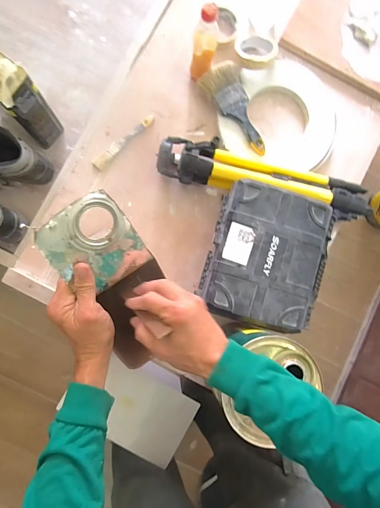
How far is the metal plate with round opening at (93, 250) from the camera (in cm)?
36.3
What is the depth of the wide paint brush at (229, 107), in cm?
69.6
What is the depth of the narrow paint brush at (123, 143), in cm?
69.7
